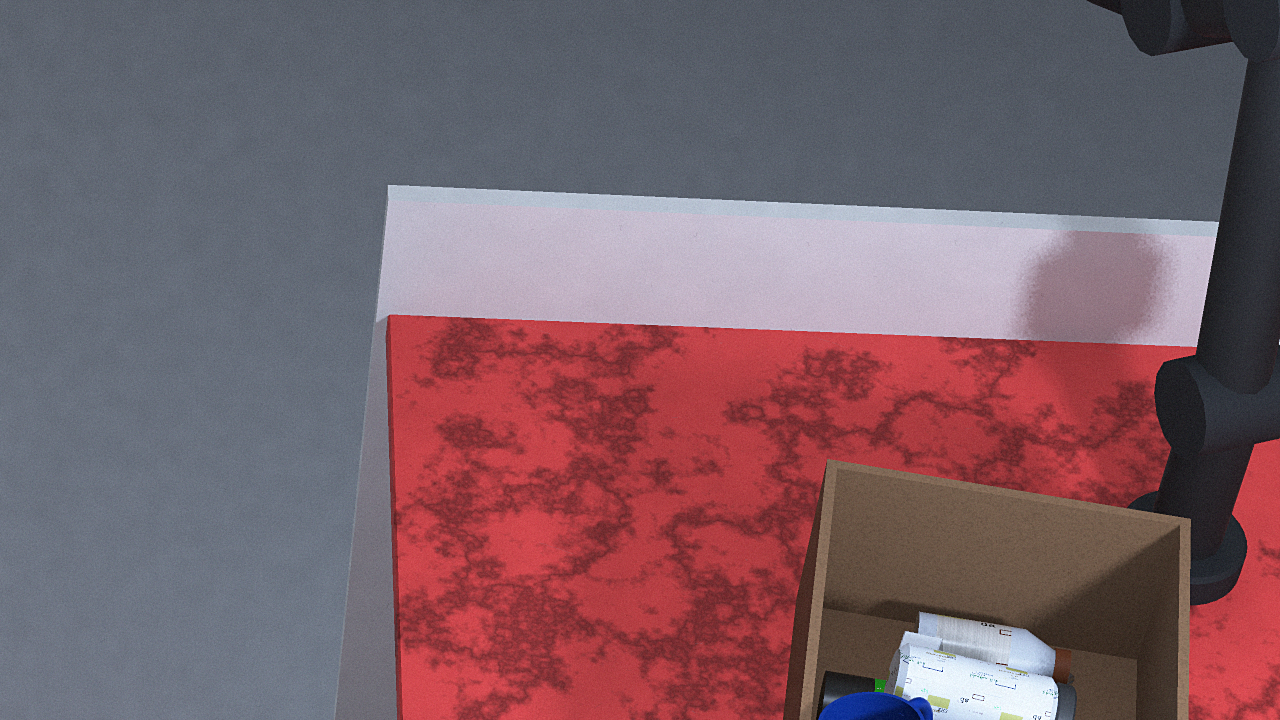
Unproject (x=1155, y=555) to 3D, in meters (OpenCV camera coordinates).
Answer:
(0.422, 0.160, 3.206)

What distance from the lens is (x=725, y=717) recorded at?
3.198 meters

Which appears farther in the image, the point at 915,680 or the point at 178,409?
the point at 178,409

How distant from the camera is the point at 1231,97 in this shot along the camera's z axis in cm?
510.5

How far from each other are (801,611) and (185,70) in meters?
1.923

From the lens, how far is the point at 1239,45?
3.034 metres

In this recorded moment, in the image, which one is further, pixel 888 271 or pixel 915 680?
pixel 888 271

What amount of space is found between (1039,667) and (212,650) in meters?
1.276

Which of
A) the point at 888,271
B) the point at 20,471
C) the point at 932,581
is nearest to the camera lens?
the point at 932,581

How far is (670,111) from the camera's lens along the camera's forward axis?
4.949 m

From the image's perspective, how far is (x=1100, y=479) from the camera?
3448 millimetres

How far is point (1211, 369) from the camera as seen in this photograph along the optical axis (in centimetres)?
320.4

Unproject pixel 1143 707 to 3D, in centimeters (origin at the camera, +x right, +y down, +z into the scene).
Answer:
(41.4, 28.5, 321.4)

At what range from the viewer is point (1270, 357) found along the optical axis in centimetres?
319.8

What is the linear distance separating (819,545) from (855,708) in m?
0.168

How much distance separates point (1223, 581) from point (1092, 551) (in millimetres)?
181

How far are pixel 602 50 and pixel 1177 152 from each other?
748 mm

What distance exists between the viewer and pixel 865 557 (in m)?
3.246

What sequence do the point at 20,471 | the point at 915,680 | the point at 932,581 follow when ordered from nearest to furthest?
the point at 915,680 < the point at 932,581 < the point at 20,471

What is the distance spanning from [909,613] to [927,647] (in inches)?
5.30

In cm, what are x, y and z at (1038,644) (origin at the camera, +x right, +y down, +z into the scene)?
(32.9, 23.5, 322.6)

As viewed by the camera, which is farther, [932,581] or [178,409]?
[178,409]

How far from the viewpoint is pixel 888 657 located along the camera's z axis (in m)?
3.263
